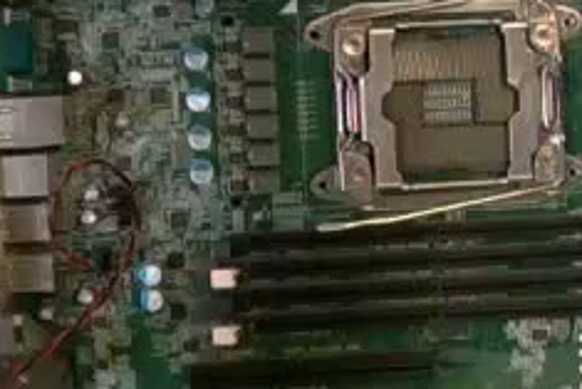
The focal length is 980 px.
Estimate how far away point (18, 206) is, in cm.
34.1
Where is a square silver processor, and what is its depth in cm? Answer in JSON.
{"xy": [449, 83], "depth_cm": 35.7}
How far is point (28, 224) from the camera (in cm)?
34.2
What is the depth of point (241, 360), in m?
0.36
